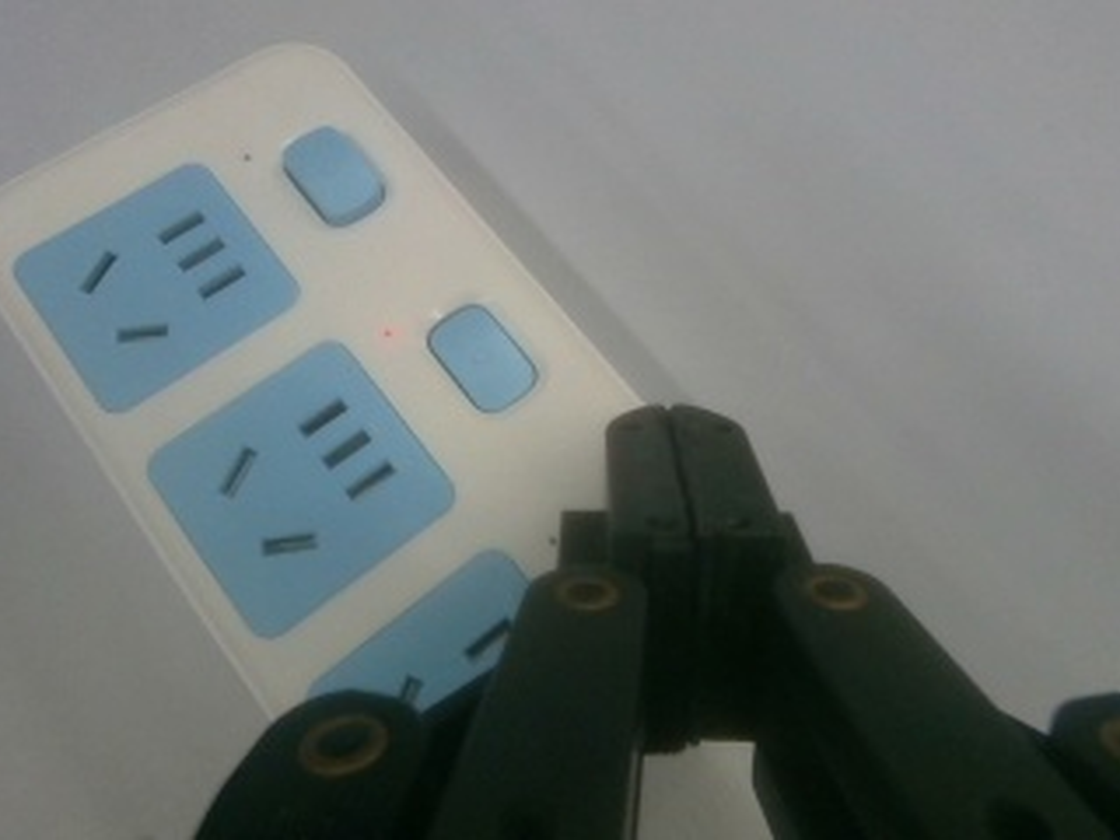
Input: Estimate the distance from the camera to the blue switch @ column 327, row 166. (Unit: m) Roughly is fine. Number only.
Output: 0.13
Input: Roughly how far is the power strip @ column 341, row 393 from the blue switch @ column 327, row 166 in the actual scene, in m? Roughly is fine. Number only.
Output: 0.04
